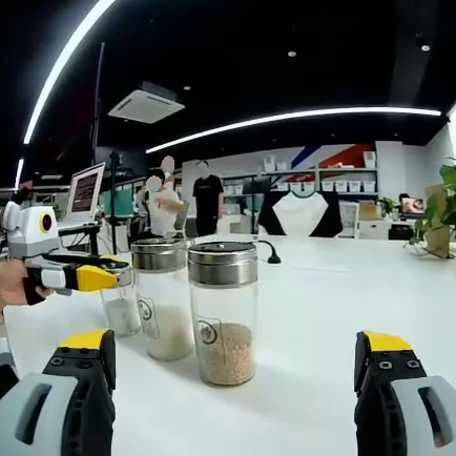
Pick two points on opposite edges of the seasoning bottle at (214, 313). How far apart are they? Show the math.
Actual size ≈ 4.7 cm
Opposite edges: (192, 313), (255, 313)
Apparent size = 255 - 192 = 63 px
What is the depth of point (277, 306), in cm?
32.8
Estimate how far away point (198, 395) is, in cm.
14.8
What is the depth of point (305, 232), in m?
1.16
